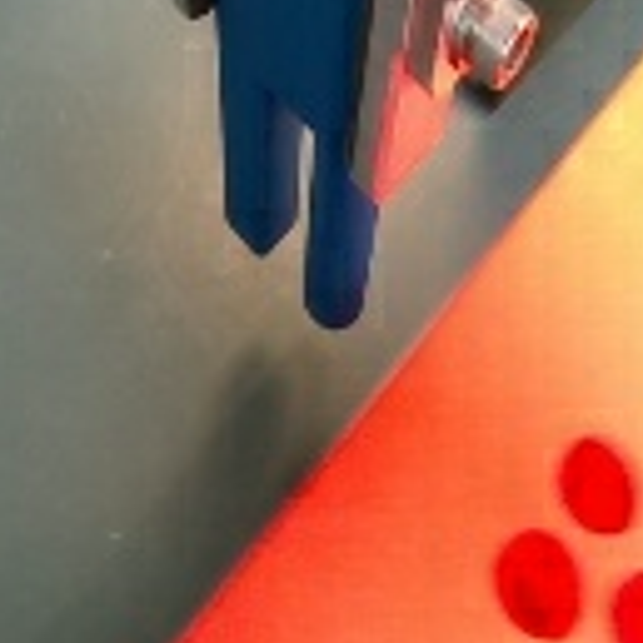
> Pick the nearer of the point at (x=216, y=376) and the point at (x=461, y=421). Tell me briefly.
The point at (x=461, y=421) is in front.
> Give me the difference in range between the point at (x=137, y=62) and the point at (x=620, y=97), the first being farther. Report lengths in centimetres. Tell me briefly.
Depth difference is 5.8 centimeters.
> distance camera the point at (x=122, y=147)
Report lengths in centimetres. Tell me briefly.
24.1 centimeters or so.
